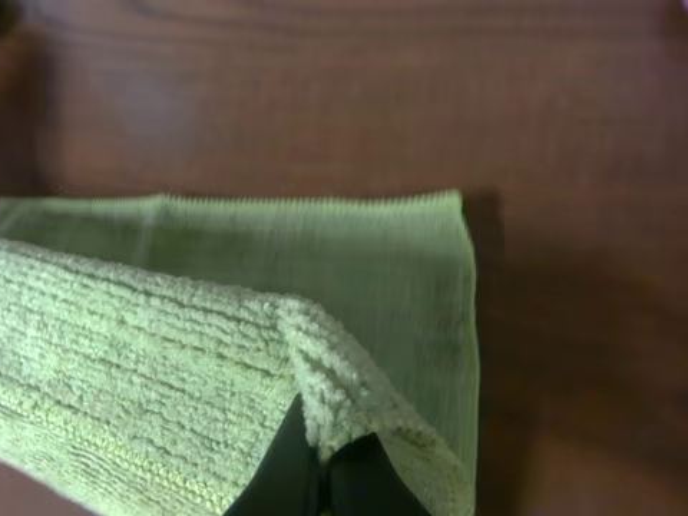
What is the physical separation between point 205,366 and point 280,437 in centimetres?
8.0

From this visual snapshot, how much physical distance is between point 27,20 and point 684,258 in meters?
0.452

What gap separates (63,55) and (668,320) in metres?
0.379

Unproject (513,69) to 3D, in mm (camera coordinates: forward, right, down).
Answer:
(188, 67, -75)

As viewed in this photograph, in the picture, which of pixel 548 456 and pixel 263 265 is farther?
pixel 263 265

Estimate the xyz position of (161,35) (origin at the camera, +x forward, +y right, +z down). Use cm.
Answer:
(28.0, -11.4, -13.8)

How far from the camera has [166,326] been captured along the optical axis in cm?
15.4

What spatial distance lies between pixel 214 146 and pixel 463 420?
0.172m

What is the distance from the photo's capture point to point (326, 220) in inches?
7.74

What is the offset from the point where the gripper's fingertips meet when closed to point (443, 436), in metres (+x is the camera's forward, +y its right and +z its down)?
(0.059, 0.038, 0.024)

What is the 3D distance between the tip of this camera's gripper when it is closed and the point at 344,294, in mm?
90

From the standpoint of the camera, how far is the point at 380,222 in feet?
0.614

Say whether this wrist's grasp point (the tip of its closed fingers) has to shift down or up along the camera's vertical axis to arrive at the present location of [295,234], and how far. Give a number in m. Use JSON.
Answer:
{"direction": "up", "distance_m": 0.045}

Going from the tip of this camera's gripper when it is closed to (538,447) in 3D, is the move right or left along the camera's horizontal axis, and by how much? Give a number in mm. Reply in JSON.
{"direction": "right", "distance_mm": 65}

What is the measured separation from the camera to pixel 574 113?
0.174m

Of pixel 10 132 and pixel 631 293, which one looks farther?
pixel 10 132

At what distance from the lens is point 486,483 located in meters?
0.147

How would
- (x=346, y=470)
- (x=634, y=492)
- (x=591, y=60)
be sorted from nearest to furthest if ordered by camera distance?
(x=346, y=470) → (x=634, y=492) → (x=591, y=60)

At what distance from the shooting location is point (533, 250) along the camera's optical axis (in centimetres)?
16.4

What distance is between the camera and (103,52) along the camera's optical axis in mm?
298

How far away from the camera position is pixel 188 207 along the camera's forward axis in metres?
0.227

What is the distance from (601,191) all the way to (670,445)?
80 millimetres

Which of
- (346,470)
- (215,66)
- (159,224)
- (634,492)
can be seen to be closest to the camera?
(346,470)

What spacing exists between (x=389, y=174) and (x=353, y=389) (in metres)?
0.121

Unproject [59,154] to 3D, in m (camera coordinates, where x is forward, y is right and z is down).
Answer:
(0.280, -0.179, -0.065)

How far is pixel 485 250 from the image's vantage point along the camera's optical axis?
169 mm

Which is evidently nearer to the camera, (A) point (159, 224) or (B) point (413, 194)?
(B) point (413, 194)
